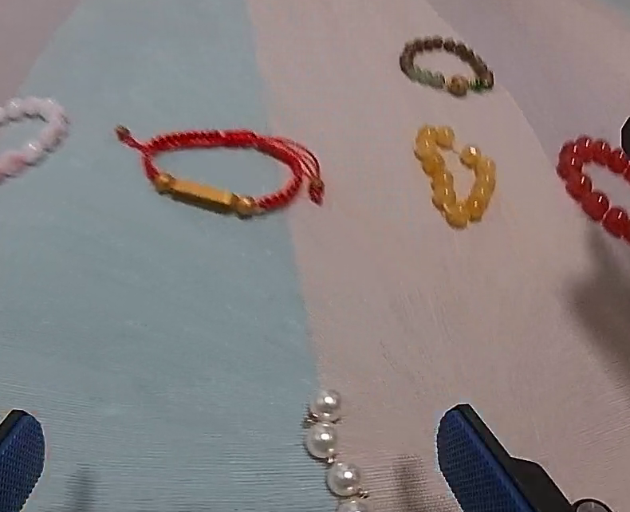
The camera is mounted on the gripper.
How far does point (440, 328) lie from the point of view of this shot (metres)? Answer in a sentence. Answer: The range from the camera to point (440, 328) is 0.18 metres.
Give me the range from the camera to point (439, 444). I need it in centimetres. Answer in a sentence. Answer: Relative to the camera, point (439, 444) sits at a depth of 12 centimetres.
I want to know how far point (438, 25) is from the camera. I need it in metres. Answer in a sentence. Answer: Seen from the camera, point (438, 25) lies at a depth of 0.33 metres.
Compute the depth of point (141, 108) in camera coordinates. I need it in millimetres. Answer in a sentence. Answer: The depth of point (141, 108) is 239 millimetres.
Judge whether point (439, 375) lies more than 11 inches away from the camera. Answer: No.
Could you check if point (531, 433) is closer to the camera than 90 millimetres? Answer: No.
